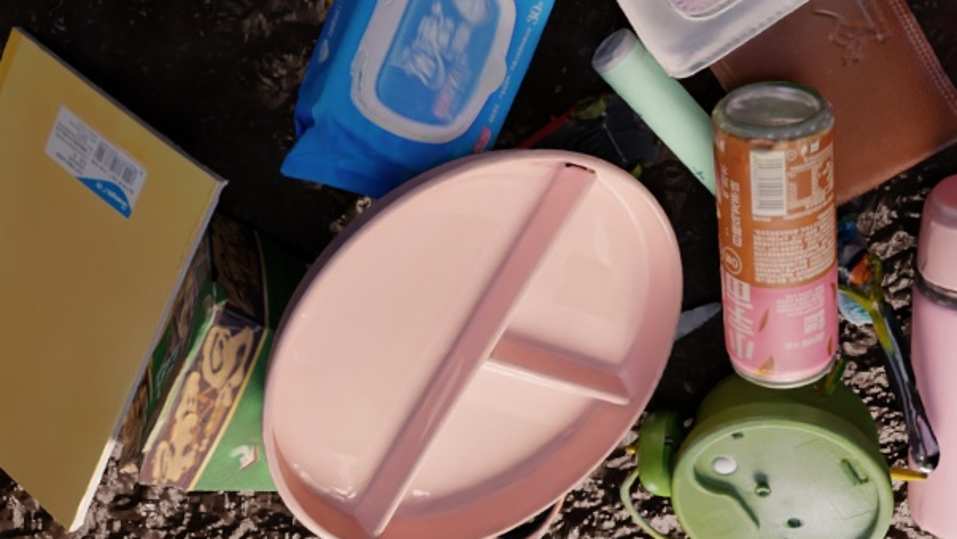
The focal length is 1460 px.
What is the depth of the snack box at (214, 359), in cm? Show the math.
Opposite edges: (226, 218), (188, 491)
Physical span parallel to the image plane ≈ 13.9 cm
Apparent span = √((226 - 188)² + (491 - 218)²) = 276 px
Depth = focal length · physical span / apparent span = 1460 · 13.9 / 276 = 73.5 cm
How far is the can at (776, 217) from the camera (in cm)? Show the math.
Opposite edges: (772, 82), (781, 387)
Physical span parallel to the image plane ≈ 15.0 cm
Apparent span = √((781 - 772)² + (387 - 82)²) = 305 px
Depth = focal length · physical span / apparent span = 1460 · 15.0 / 305 = 71.8 cm
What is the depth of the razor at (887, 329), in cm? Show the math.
Opposite edges: (838, 229), (929, 473)
Physical span parallel to the image plane ≈ 13.6 cm
Apparent span = √((929 - 838)² + (473 - 229)²) = 260 px
Depth = focal length · physical span / apparent span = 1460 · 13.6 / 260 = 76.4 cm
